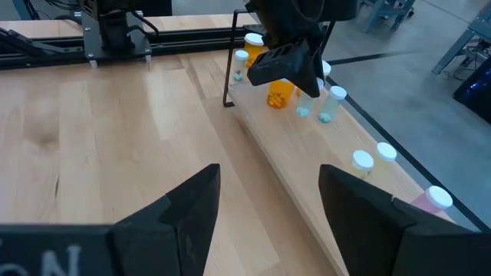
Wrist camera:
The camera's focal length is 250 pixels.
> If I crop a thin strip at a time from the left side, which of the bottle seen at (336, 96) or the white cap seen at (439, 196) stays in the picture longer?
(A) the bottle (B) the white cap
(B) the white cap
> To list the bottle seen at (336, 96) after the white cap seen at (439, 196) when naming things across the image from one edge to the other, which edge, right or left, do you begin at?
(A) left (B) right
(B) right
